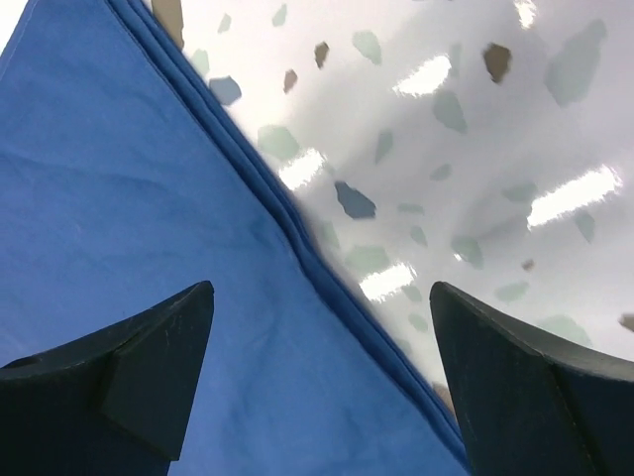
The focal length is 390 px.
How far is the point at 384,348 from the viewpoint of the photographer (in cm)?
19.4

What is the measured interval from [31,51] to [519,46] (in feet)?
0.715

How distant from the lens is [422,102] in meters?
0.144

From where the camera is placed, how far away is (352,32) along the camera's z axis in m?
0.141

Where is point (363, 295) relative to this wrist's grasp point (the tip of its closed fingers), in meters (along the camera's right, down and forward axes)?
(0.020, 0.006, 0.038)

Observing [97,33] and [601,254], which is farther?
[97,33]

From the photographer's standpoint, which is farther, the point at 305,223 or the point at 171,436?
the point at 305,223

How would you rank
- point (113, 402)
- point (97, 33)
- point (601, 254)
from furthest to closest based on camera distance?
point (97, 33) > point (601, 254) > point (113, 402)

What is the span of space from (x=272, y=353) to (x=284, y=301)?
0.038 meters

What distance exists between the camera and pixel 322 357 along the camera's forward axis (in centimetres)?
21.0

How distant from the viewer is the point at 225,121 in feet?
0.562

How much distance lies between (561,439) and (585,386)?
0.014 m

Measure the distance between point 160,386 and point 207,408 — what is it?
18.2 centimetres

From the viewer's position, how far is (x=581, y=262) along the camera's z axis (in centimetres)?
15.1

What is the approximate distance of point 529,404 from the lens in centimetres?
7.7

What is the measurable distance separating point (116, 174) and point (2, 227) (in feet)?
0.367

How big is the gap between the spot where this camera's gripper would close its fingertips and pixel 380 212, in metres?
0.044

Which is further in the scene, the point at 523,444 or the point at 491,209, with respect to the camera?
the point at 491,209

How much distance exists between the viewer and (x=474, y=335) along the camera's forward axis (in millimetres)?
106

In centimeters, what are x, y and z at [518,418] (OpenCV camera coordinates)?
(4.1, 3.7, 8.2)

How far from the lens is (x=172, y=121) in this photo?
180 mm

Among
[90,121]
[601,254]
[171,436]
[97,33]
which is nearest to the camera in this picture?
[171,436]

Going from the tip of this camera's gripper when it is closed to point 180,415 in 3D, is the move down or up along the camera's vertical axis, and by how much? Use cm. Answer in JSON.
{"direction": "down", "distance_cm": 3.3}

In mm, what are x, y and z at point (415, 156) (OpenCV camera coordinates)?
(35, -34, 152)

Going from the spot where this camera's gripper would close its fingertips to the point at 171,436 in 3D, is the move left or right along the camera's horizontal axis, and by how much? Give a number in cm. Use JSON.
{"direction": "left", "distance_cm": 4.2}

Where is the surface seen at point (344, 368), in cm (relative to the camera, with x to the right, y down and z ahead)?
(1.0, 6.6, 20.8)

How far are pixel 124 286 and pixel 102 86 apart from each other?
0.116 meters
